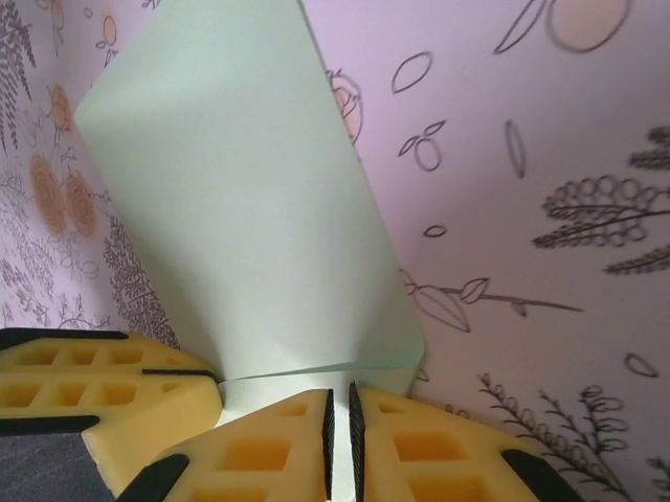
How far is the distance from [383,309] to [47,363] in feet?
0.368

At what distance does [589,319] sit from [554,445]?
2.4cm

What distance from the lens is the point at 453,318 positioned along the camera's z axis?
0.075m

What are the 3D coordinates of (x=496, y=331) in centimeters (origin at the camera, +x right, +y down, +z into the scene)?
(2.7, 1.4, 7.0)

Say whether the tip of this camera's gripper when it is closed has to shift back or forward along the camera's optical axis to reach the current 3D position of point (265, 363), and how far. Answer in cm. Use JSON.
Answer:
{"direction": "forward", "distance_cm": 2.3}

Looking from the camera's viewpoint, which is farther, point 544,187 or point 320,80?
point 320,80

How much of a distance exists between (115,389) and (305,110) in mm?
96

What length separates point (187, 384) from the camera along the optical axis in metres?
0.123

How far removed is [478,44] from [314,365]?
0.257 feet

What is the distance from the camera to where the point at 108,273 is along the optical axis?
17.5 centimetres

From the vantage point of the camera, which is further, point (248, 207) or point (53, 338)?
point (53, 338)

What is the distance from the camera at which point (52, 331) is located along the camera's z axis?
0.136 m

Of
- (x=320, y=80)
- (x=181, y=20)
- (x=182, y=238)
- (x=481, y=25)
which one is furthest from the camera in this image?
(x=182, y=238)

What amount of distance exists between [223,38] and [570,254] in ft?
0.284

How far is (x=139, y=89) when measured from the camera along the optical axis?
0.123m

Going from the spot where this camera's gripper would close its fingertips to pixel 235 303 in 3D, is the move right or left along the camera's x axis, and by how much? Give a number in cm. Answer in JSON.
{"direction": "left", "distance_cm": 3.1}

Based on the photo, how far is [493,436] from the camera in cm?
6.7

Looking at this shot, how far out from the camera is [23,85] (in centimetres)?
18.4

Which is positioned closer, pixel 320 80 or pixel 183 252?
pixel 320 80

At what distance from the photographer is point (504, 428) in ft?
0.243

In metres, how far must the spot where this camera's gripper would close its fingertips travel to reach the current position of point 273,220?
0.047

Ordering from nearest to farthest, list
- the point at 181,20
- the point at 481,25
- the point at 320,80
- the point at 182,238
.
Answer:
the point at 481,25 → the point at 320,80 → the point at 181,20 → the point at 182,238

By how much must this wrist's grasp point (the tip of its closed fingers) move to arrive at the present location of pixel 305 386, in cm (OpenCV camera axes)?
(-1.0, 0.0, 1.5)

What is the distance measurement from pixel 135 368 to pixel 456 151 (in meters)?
0.114

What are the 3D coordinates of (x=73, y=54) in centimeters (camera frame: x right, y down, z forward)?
(-9.5, -7.1, 14.6)

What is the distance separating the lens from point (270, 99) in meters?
0.090

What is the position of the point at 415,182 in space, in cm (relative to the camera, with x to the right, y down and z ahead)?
(1.4, -1.2, 7.3)
